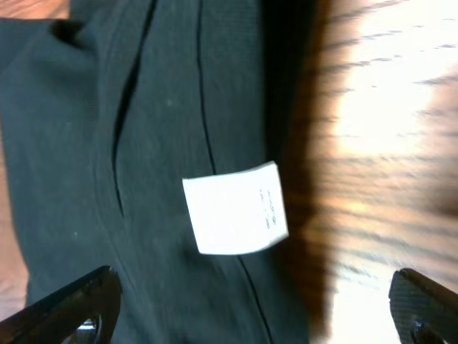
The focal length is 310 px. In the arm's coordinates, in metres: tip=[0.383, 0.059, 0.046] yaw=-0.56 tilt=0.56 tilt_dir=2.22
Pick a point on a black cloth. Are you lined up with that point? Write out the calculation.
Black cloth: pixel (131, 91)
Spot straight below the gripper: (317, 222)
Error right in the image ~ -0.064 m
Error up in the image ~ 0.058 m
Image right, in the arm's axes = (cos(yaw), sin(yaw)) = (cos(-0.56), sin(-0.56)) = (0.847, -0.531)
Image up, in the arm's axes = (-sin(yaw), cos(yaw)) = (0.531, 0.847)
Move = error right * image right + error up * image up = -0.064 * (0.847, -0.531) + 0.058 * (0.531, 0.847) = (-0.023, 0.083) m
Target = tip + move = (0.383, 0.059) + (-0.023, 0.083) = (0.360, 0.142) m
Distance to move = sqrt((-0.023)**2 + 0.083**2) = 0.086 m
Lined up (within 0.02 m)? 0.086 >= 0.02, so no
